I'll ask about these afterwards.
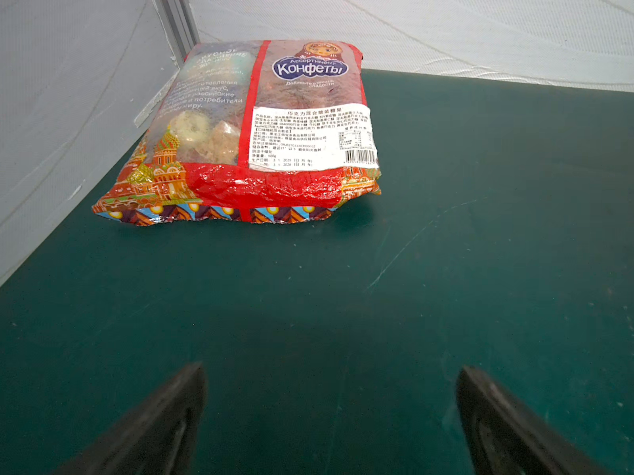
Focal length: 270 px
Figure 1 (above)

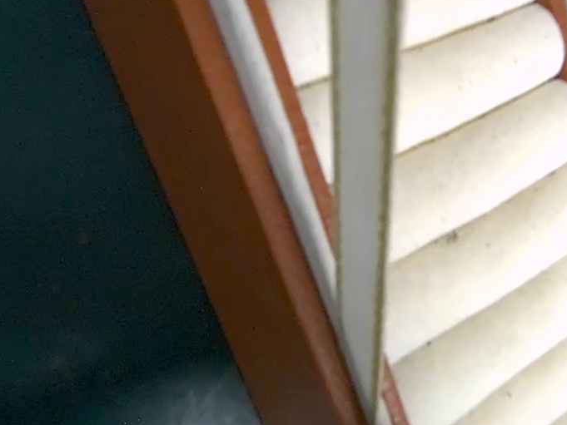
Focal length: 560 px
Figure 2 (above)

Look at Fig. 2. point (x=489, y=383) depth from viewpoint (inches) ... 3.9
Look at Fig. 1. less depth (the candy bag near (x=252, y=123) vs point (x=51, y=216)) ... candy bag near (x=252, y=123)
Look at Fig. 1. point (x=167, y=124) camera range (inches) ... 8.7
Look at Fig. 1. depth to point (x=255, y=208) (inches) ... 8.1
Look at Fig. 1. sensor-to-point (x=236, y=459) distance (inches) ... 5.6
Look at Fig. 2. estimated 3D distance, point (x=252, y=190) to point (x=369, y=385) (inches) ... 1.2
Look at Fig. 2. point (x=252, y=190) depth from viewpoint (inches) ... 3.2
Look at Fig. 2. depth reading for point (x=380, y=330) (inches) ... 3.0
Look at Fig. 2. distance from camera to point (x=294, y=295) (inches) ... 3.2
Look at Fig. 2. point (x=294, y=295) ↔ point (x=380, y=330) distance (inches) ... 0.5
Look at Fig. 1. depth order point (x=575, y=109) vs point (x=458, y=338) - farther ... point (x=575, y=109)
